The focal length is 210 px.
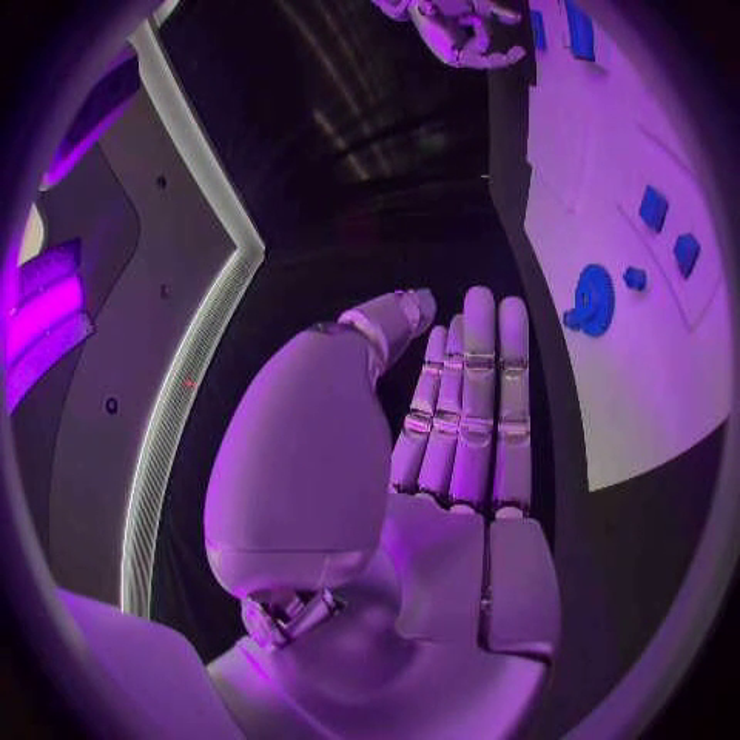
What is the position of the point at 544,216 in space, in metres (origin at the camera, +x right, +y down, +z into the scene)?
(0.263, -0.189, 0.224)

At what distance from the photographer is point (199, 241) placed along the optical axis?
1121 mm

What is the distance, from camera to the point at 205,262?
117.6 centimetres

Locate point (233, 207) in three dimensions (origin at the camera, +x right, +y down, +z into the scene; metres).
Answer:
(-1.184, -1.102, 1.336)

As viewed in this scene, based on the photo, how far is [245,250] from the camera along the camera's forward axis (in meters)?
1.450

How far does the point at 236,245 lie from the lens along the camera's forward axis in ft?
4.554

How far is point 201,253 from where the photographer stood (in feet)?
3.746

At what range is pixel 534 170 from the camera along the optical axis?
22.0cm

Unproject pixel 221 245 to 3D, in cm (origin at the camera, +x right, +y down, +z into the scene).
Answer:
(-118.9, -77.6, 127.4)

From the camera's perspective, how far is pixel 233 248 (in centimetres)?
136.5

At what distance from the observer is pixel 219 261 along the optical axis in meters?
1.272

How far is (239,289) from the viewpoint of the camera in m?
1.402
